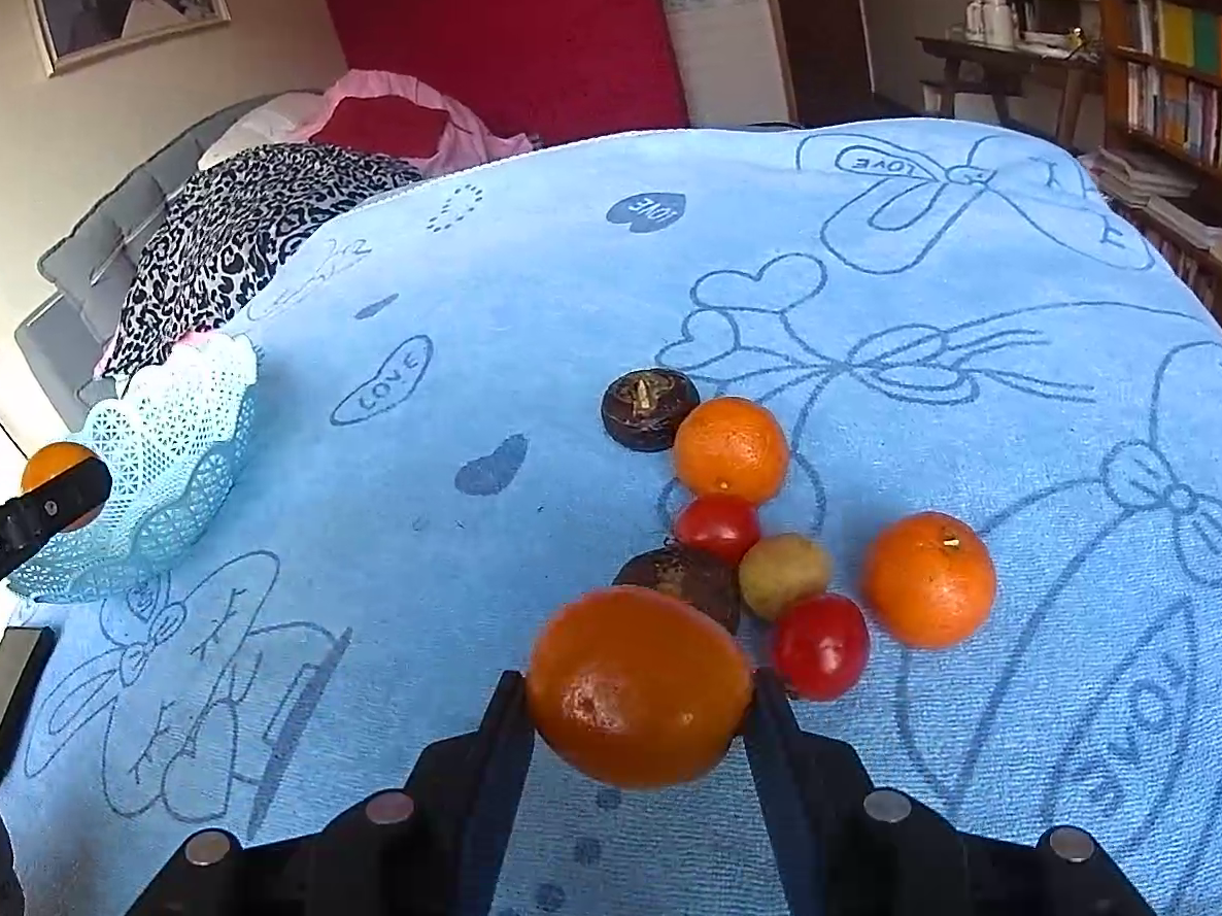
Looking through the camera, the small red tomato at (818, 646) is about 6.2 in away.
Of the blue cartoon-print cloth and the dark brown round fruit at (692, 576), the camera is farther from the blue cartoon-print cloth.
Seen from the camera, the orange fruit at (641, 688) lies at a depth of 3.9 in.
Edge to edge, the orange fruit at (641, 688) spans 1.5 in.
